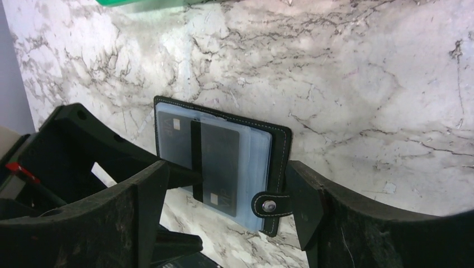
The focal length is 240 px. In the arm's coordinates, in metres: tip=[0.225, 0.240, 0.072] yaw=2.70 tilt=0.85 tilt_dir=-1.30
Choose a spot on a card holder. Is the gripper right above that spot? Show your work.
Card holder: pixel (280, 132)
Spot straight below the gripper: (269, 144)
Gap right in the picture ≈ 0.007 m
Gap up in the picture ≈ 0.010 m
Picture right, in the arm's axes = (cos(yaw), sin(yaw)) = (cos(2.70), sin(2.70)) = (-0.904, 0.427)
Picture up, in the arm's axes = (-sin(yaw), cos(yaw)) = (-0.427, -0.904)
Move = gap right * picture right + gap up * picture up = 0.007 * (-0.904, 0.427) + 0.010 * (-0.427, -0.904) = (-0.011, -0.006) m
Goal = tip + move = (0.225, 0.240) + (-0.011, -0.006) = (0.214, 0.234) m
Distance to move = sqrt((-0.011)^2 + (-0.006)^2) = 0.013 m
Lined up (within 0.02 m)? 0.013 < 0.02, so yes
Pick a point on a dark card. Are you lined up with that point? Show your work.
Dark card: pixel (219, 139)
Spot straight below the gripper: (269, 144)
Gap right in the picture ≈ -0.048 m
Gap up in the picture ≈ -0.003 m
Picture right, in the arm's axes = (cos(yaw), sin(yaw)) = (cos(2.70), sin(2.70)) = (-0.904, 0.427)
Picture up, in the arm's axes = (-sin(yaw), cos(yaw)) = (-0.427, -0.904)
Move = gap right * picture right + gap up * picture up = -0.048 * (-0.904, 0.427) + (-0.003) * (-0.427, -0.904) = (0.045, -0.018) m
Goal = tip + move = (0.225, 0.240) + (0.045, -0.018) = (0.270, 0.222) m
Distance to move = sqrt(0.045^2 + (-0.018)^2) = 0.048 m
Lined up (within 0.02 m)? 0.048 >= 0.02, so no
